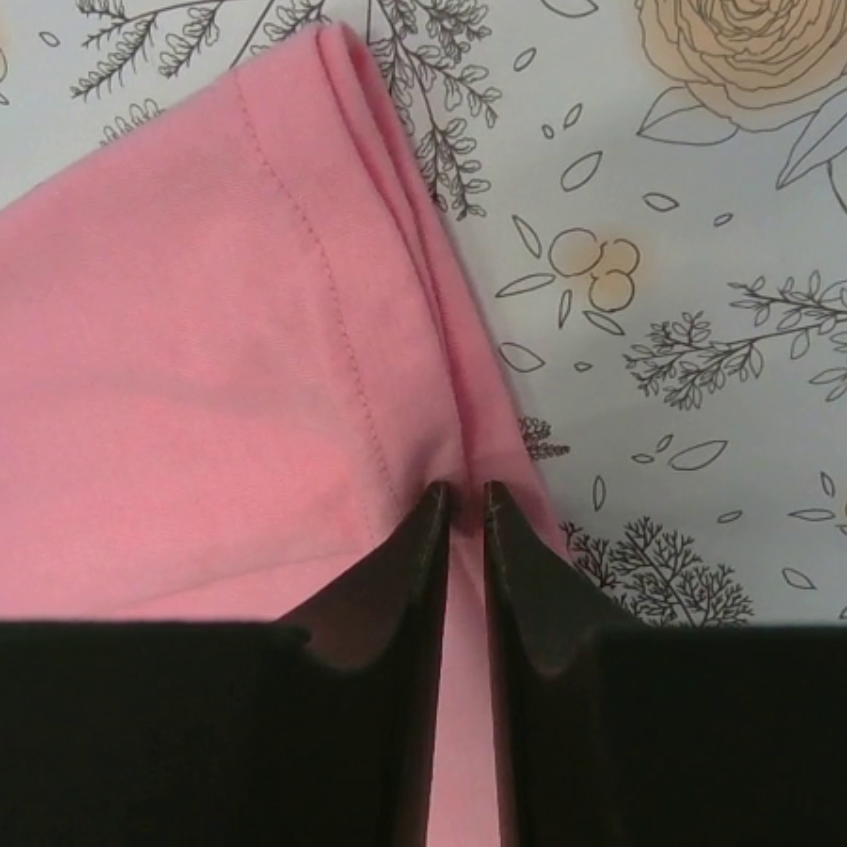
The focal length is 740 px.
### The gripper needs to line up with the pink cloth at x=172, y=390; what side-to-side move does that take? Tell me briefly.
Roughly 6.6 cm to the left for the pink cloth.

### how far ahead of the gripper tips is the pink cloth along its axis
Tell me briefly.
It's 2.8 cm.

